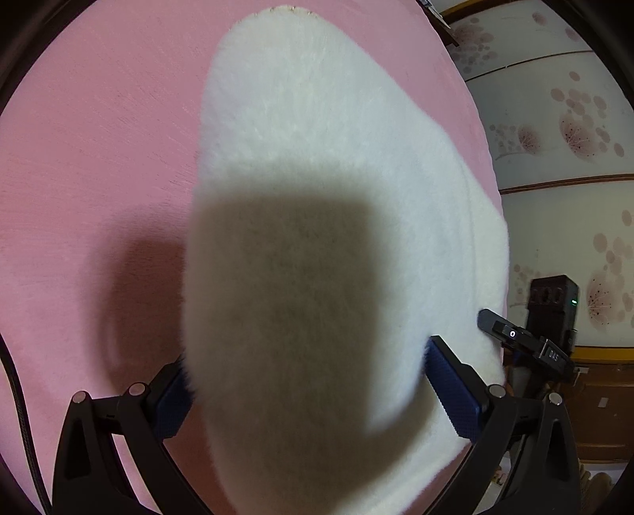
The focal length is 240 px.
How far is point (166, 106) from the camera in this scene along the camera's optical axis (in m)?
0.10

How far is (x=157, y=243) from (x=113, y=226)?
27 millimetres

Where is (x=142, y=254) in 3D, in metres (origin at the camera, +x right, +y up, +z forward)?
(-0.087, 0.007, 0.100)

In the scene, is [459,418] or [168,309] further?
[168,309]

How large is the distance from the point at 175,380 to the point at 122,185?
97 mm

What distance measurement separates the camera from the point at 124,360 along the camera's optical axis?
92 millimetres

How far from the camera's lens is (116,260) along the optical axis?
9.2 cm

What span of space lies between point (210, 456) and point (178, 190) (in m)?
0.16

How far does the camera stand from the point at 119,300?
0.305ft

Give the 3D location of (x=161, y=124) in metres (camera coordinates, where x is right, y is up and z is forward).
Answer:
(-0.087, 0.081, 0.100)

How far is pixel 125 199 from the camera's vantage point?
92 millimetres

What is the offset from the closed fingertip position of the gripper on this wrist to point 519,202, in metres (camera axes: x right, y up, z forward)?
(0.947, 0.338, 0.669)

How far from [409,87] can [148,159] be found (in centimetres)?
32.5

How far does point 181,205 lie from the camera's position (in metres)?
0.11

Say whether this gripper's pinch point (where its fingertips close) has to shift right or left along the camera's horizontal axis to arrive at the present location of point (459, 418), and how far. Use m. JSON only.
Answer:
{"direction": "right", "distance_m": 0.053}

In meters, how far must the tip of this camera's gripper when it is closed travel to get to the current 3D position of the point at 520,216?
1.19

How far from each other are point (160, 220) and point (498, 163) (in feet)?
4.38

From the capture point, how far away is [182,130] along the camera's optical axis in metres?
0.11

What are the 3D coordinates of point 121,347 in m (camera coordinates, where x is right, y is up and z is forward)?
(-0.101, -0.041, 0.092)

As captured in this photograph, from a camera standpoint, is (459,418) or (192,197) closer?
(459,418)

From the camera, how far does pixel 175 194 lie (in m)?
0.11

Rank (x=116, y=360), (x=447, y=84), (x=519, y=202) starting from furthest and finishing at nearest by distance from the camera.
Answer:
(x=519, y=202) → (x=447, y=84) → (x=116, y=360)

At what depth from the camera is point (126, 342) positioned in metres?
0.09

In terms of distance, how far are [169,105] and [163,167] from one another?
43 mm

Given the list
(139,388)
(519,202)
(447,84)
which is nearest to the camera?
(139,388)

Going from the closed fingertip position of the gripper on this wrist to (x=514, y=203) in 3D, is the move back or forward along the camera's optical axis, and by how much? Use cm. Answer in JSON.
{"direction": "forward", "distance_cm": 69.2}
